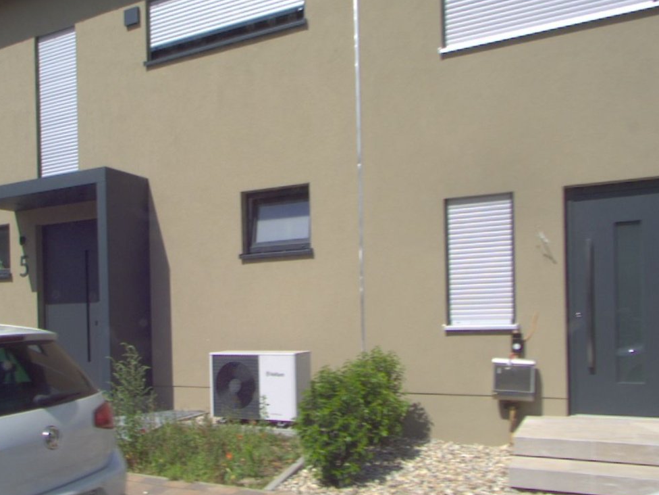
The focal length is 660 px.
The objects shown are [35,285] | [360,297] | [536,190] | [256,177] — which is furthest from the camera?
[35,285]

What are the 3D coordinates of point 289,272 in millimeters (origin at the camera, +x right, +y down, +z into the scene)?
(-496, 289, 8098)

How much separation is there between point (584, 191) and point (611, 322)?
1.26 m

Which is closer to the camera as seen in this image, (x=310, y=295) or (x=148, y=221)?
(x=310, y=295)

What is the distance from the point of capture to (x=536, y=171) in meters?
7.26

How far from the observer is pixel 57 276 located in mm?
9583

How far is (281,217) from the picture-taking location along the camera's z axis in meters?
8.50

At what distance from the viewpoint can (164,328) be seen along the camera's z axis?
8665mm

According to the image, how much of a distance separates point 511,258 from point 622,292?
1042 mm

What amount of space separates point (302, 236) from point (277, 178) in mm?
749

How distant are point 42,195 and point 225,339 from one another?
321 cm

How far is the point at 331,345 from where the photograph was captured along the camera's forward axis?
782 centimetres

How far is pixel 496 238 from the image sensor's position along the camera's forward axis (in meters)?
7.38

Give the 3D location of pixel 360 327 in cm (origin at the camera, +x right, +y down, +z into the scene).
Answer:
(34, 89, 774)

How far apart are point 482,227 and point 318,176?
194 cm

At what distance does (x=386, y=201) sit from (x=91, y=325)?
4.68 metres

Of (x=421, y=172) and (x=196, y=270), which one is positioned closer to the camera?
(x=421, y=172)

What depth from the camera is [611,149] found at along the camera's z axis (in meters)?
7.03

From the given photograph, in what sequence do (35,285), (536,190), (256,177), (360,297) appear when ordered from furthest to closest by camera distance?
(35,285), (256,177), (360,297), (536,190)

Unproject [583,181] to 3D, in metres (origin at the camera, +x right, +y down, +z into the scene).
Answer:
(2.41, -0.58, 7.09)

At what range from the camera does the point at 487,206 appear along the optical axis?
7.44 meters

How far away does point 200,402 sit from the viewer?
8407 millimetres

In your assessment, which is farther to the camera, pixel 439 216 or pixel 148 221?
pixel 148 221
